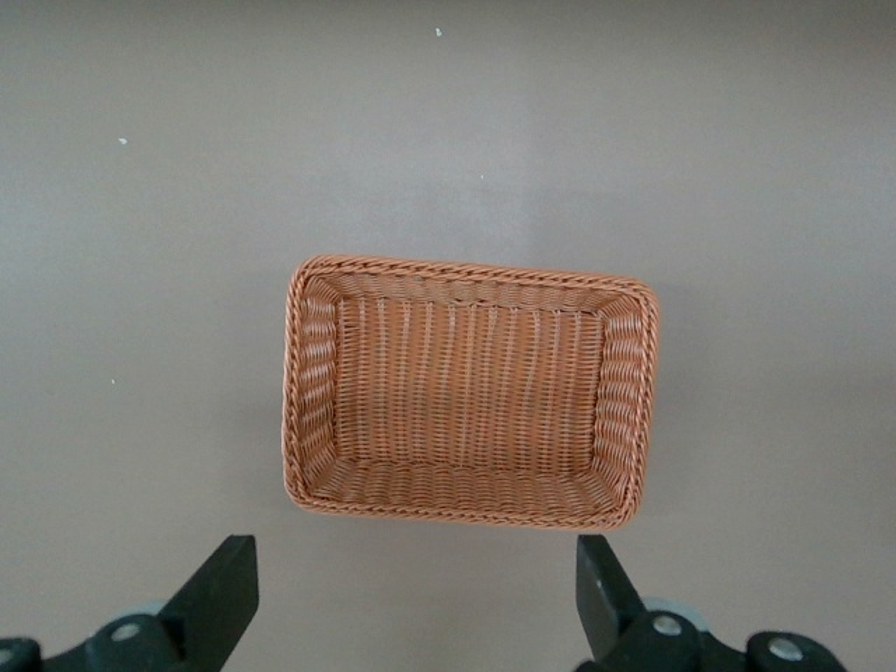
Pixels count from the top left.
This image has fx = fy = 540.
The along-axis distance from the fingertips to the brown basket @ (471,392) works out to sixteen inches.
With respect to the fingers, the brown basket is located on the right.
